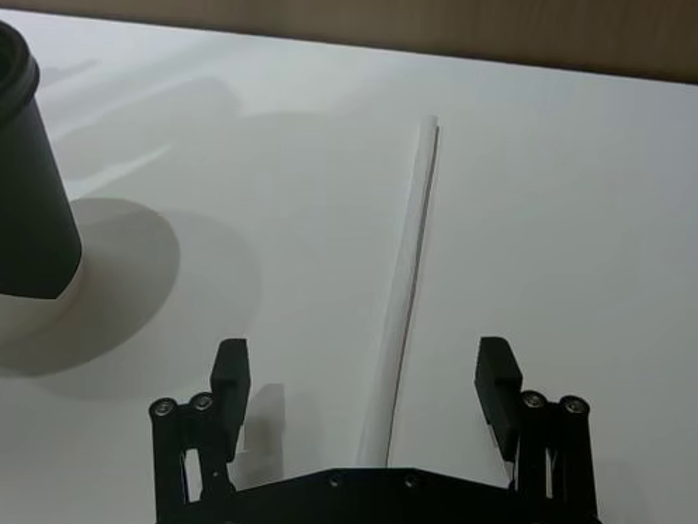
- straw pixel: [410, 242]
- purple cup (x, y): No purple cup in view.
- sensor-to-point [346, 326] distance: 21.4 cm.
